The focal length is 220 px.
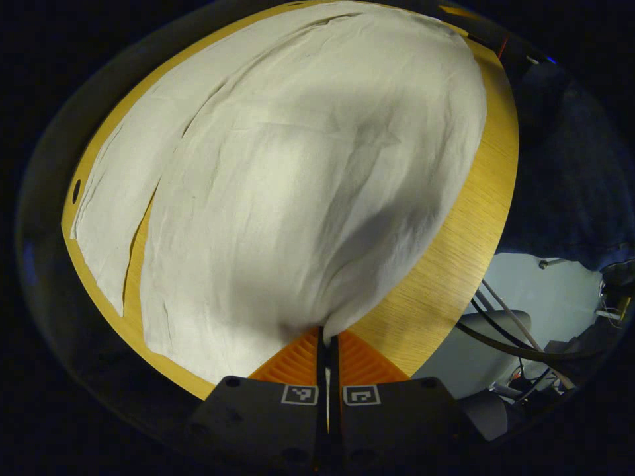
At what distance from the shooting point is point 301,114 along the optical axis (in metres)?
0.120

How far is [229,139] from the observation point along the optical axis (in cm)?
12.8

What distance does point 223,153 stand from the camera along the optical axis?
0.129 metres

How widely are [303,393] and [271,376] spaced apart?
0.082ft

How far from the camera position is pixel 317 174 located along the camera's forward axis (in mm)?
121

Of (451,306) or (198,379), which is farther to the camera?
(198,379)

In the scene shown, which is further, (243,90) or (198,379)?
(198,379)

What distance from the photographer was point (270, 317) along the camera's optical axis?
13.3 centimetres

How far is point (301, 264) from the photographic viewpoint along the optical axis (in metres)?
0.127

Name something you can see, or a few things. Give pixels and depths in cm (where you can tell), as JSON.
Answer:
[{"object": "pale floor", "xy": [553, 295]}, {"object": "round wooden table", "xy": [470, 232], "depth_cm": 11.3}]

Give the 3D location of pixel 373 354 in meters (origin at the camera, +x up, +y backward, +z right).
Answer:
(-0.071, -0.096, 0.029)

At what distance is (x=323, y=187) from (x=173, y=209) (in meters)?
0.119

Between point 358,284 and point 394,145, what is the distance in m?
0.101

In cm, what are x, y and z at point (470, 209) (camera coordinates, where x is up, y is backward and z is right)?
(2.2, -11.1, 10.0)

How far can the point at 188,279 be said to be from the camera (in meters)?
0.140

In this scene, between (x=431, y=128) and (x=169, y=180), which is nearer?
(x=431, y=128)

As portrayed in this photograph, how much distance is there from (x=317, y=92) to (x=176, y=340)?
0.885 ft

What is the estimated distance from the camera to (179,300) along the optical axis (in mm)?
144
